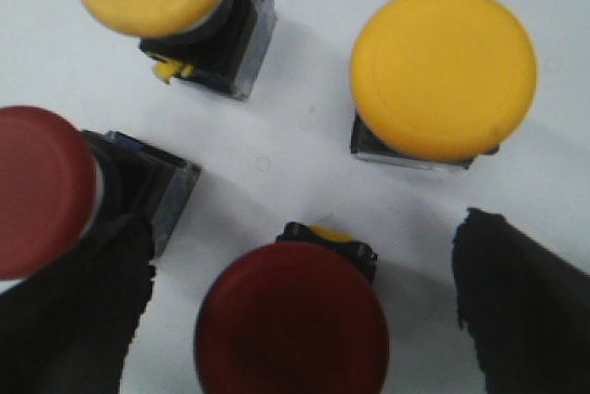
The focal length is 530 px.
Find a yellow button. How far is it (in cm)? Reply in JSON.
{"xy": [445, 69], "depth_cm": 11.0}
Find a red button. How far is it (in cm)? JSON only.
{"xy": [291, 337], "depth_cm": 10.4}
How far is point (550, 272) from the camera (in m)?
0.090
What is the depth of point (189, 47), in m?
0.158
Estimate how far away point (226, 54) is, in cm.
16.1
